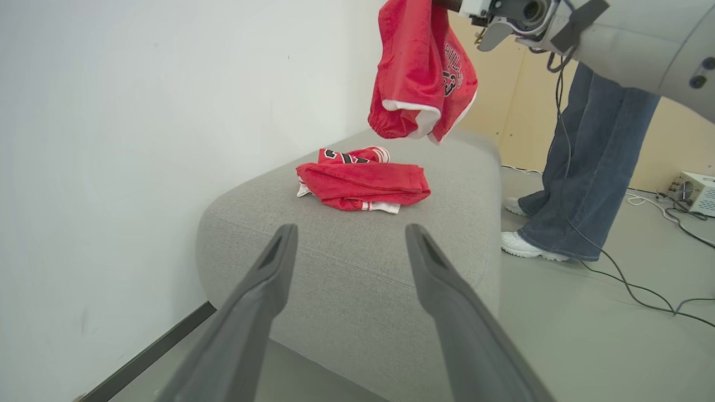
Q: How far away does the spot at pixel (195,173) sit from the point where this was shot?
A: 54.4 centimeters
Q: How far does the spot at pixel (195,173) sit from the spot at pixel (295,196)?
A: 22.0 centimeters
Q: Which one's nearer, the spot at pixel (211,24) or the spot at pixel (630,343)?
A: The spot at pixel (211,24)
